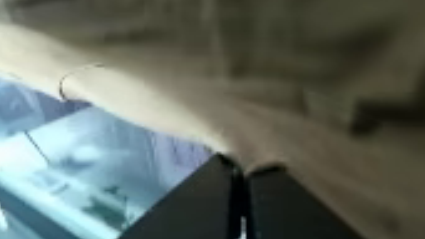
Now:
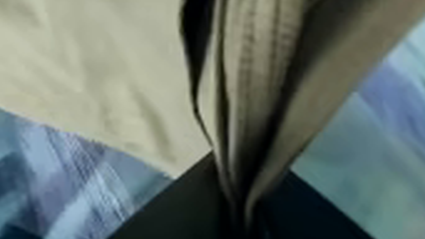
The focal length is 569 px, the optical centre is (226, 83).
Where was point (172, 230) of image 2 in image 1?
on the gripper
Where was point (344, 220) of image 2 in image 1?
on the gripper
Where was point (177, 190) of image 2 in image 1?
on the gripper
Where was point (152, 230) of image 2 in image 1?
on the gripper
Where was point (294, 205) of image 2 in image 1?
on the gripper
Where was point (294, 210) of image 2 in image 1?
on the gripper
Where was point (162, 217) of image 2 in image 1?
on the gripper
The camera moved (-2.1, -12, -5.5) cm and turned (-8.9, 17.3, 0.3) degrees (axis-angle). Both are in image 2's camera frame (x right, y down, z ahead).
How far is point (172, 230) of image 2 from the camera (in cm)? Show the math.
Same point in image 1: it moves with the camera, so can't triangulate
Estimated depth ≈ 10.9 cm
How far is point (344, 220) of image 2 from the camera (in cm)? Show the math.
Same point in image 1: it moves with the camera, so can't triangulate
Estimated depth ≈ 11.6 cm
